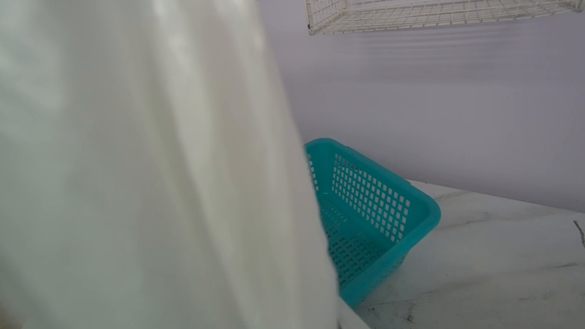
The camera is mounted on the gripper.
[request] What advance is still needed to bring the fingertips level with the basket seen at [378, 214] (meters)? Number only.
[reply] 0.25
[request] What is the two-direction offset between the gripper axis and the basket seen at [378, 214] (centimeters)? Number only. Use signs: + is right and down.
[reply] [13, 21]
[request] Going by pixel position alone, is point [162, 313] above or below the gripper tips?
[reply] below
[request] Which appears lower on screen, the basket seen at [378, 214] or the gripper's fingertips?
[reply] the gripper's fingertips
